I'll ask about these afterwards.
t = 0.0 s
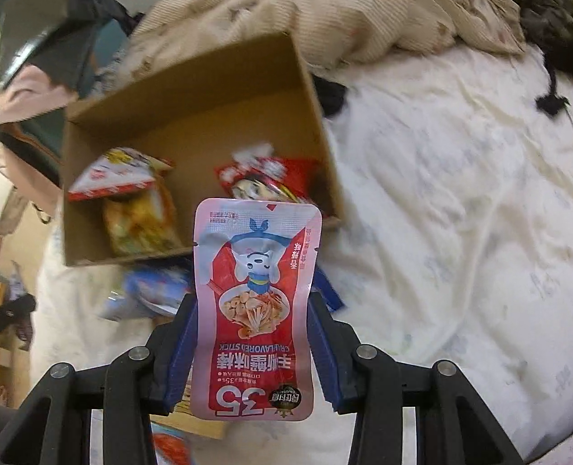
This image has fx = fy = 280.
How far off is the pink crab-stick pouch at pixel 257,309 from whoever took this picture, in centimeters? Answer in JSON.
{"result_cm": 11.1}

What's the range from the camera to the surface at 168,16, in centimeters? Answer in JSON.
{"result_cm": 49.5}

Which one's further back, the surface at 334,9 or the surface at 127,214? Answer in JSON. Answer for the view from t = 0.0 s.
{"result": "surface at 334,9"}

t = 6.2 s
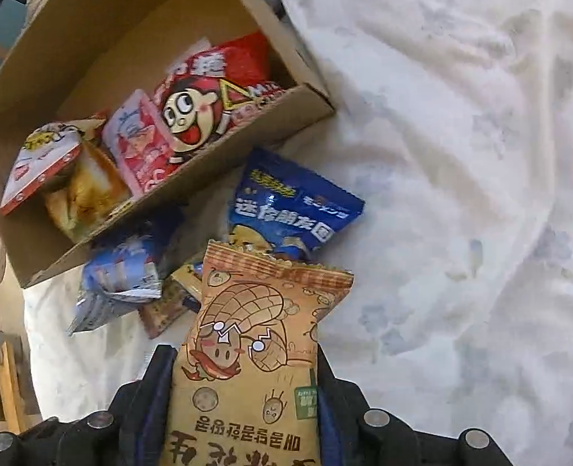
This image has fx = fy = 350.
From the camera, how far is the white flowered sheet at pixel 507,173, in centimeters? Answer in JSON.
{"result_cm": 15.8}

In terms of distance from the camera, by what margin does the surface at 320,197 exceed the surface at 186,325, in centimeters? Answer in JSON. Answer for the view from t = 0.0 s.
{"result_cm": 17.2}

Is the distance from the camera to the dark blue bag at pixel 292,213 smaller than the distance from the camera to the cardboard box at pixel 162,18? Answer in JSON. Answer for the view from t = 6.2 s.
{"result": true}

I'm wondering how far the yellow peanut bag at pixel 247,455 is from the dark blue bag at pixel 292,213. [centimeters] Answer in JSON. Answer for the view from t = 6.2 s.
{"result_cm": 13.3}

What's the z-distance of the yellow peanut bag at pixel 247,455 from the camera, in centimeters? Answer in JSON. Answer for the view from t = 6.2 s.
{"result_cm": 8.2}

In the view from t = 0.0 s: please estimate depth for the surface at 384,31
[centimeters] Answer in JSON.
{"result_cm": 32.5}

